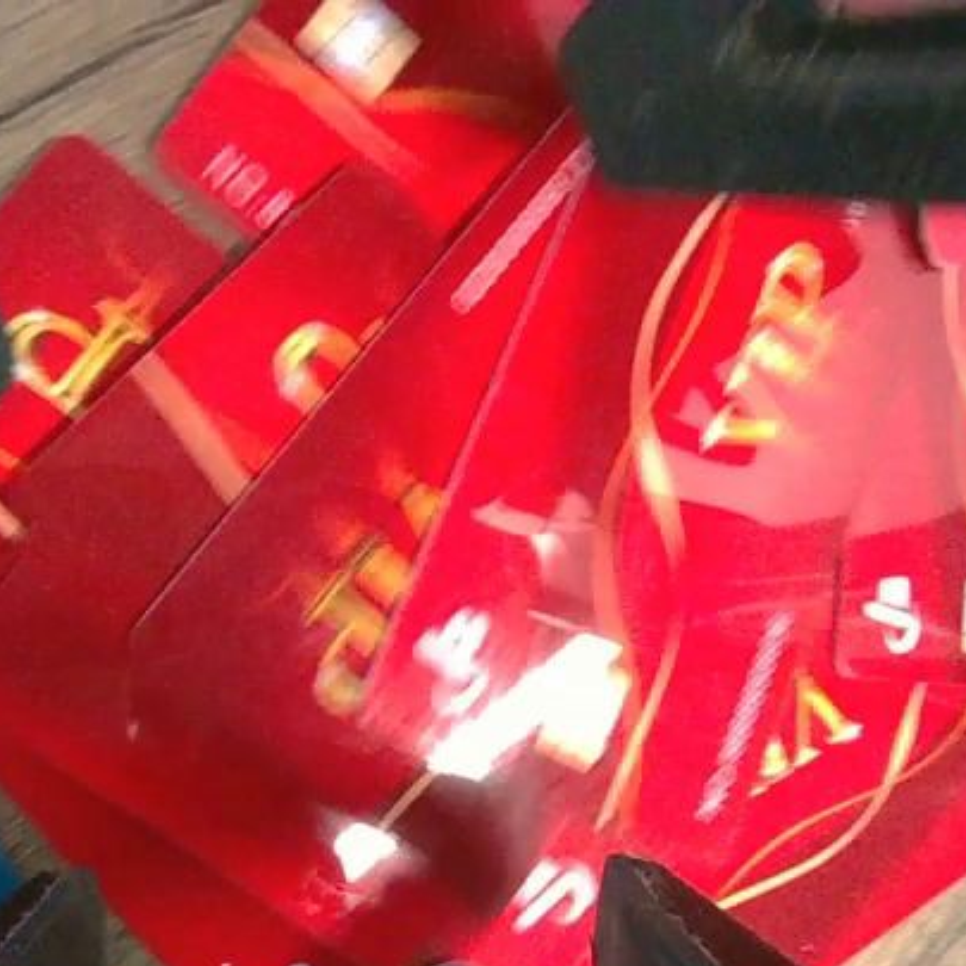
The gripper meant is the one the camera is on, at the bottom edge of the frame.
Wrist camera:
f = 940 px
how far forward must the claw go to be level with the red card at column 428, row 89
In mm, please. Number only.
49
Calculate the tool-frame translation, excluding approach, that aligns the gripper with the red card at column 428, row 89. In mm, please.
right 9, then up 78
